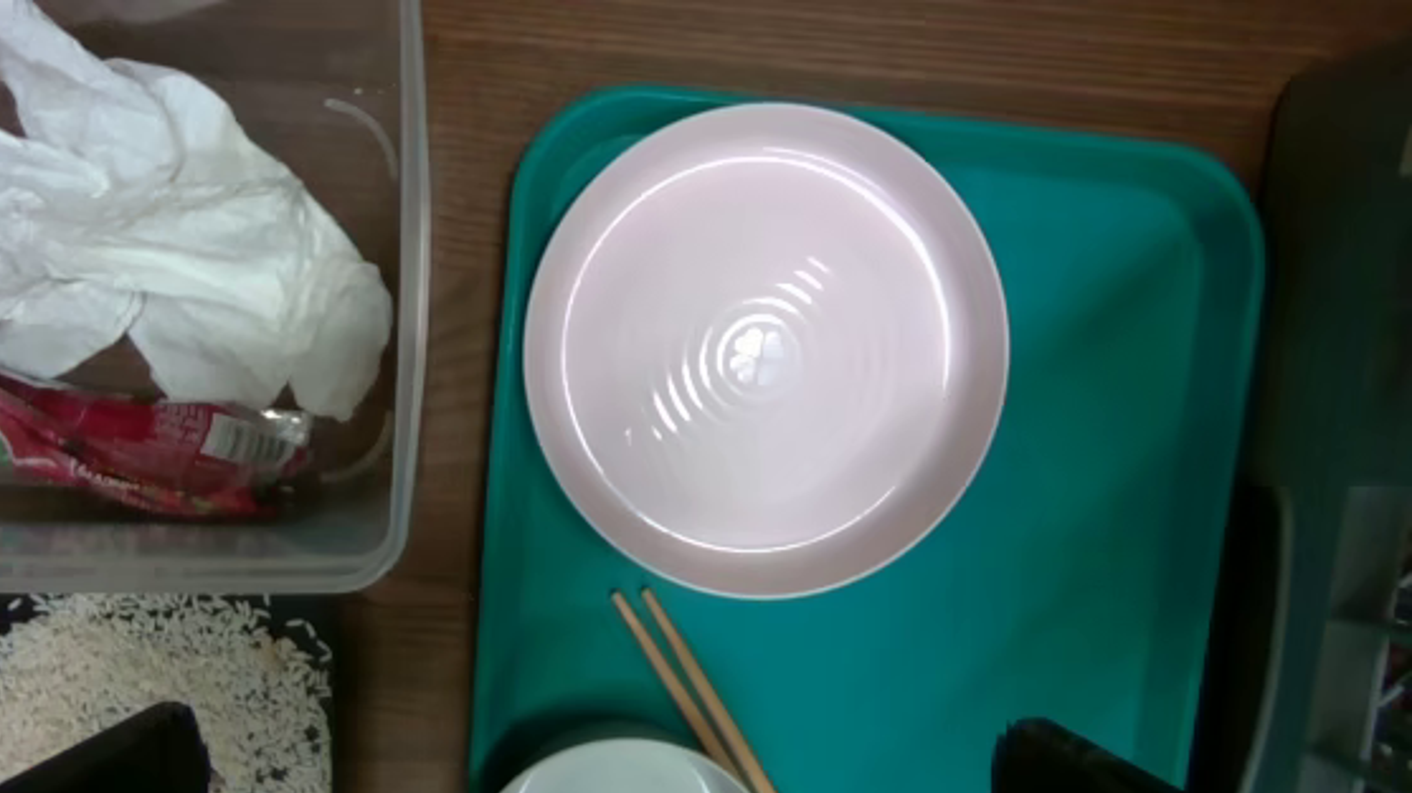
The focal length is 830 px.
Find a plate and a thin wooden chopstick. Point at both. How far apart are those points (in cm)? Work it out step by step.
Plate: pixel (766, 340), depth ~ 32.8 cm
Thin wooden chopstick: pixel (637, 629), depth ~ 33.6 cm
Difference in the image plane ~ 12.7 cm
Depth difference = 33.6 - 32.8 = 0.8 cm
Distance = sqrt(difference in the image plane**2 + depth difference**2) = sqrt(12.7**2 + 0.8**2) = 12.7 cm
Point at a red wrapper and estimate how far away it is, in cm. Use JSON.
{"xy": [176, 457], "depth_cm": 30.2}
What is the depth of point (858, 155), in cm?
31.0
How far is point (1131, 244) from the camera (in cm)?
33.9
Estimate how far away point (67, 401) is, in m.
0.299
